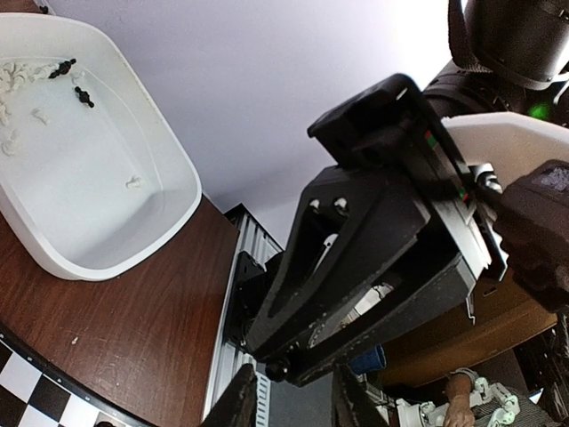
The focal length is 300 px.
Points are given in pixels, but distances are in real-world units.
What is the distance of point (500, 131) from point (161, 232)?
0.331 metres

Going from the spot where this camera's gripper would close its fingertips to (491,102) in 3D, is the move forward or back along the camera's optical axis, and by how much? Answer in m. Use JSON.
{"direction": "forward", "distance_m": 0.021}

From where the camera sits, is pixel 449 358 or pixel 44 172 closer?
pixel 44 172

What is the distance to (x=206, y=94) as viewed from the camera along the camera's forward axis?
1.650 feet

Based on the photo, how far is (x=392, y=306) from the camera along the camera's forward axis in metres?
0.099

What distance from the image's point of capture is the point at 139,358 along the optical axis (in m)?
0.285

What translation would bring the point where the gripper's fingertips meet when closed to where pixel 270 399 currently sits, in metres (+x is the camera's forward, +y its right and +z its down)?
(0.336, -0.037, 0.236)

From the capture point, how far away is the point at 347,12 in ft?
1.368

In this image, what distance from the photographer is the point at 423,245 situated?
105 millimetres

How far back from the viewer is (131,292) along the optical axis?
32.2cm

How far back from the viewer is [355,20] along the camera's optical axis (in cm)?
42.6

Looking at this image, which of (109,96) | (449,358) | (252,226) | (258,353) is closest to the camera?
(258,353)

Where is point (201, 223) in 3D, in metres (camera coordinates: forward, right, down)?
(0.512, -0.161, 0.003)

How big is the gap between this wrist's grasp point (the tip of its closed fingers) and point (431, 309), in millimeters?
55

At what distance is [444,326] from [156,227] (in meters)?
2.715

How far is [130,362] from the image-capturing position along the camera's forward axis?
0.273 meters

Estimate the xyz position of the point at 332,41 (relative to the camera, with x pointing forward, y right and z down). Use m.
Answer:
(0.451, 0.069, -0.312)

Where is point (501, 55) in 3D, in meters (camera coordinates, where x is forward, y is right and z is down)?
(0.094, 0.090, -0.072)

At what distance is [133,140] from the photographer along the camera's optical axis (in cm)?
41.1

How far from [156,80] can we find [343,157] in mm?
511

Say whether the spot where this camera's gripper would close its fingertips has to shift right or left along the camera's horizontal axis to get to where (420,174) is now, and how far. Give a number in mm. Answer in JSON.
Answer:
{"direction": "right", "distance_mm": 39}

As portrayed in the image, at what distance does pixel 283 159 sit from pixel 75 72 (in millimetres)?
423

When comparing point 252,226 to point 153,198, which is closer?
point 153,198

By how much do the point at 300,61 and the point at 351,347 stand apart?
49.5 centimetres

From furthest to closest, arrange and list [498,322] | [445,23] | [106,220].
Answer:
[498,322], [445,23], [106,220]

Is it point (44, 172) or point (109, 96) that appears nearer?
point (44, 172)

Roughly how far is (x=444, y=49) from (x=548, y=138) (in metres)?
0.532
